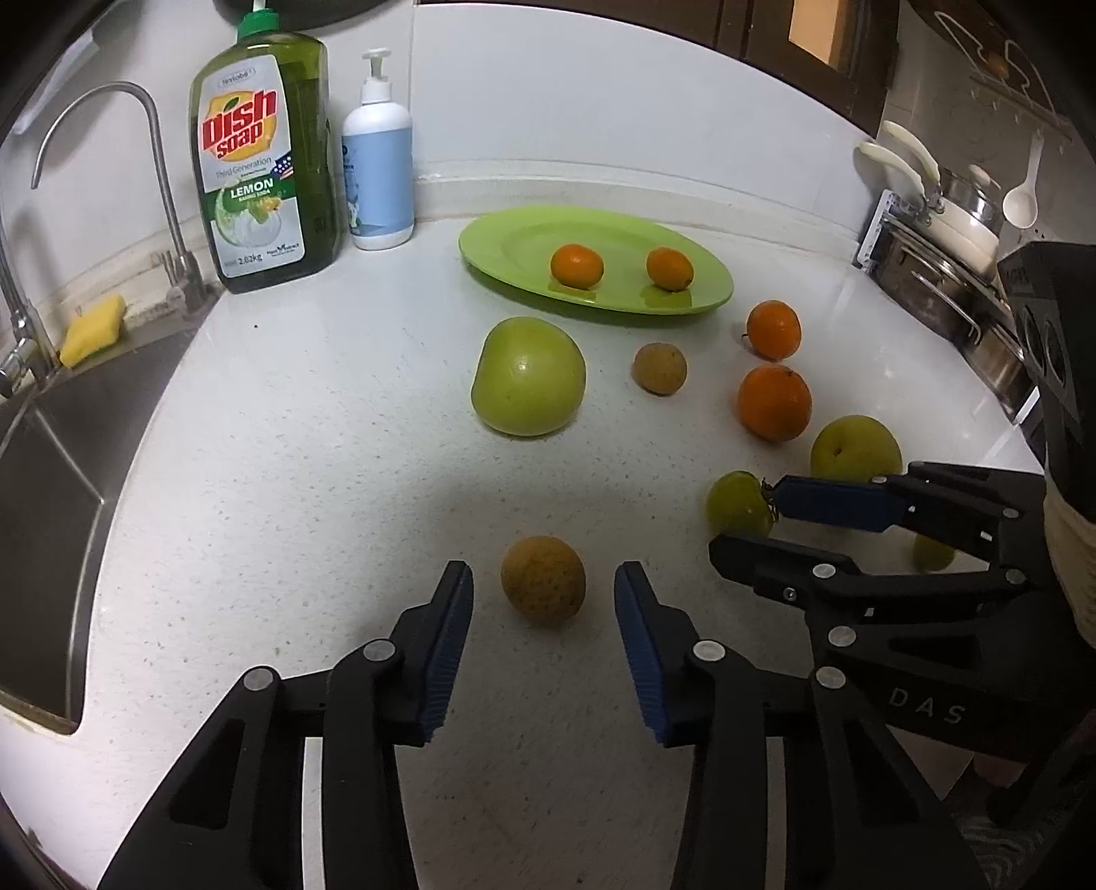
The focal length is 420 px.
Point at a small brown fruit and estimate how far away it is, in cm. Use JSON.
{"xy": [544, 581], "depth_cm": 11.9}
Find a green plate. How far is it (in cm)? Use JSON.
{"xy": [520, 236], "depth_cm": 32.6}
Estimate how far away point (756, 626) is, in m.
0.135
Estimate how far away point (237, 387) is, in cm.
19.3
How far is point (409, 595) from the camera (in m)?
0.133
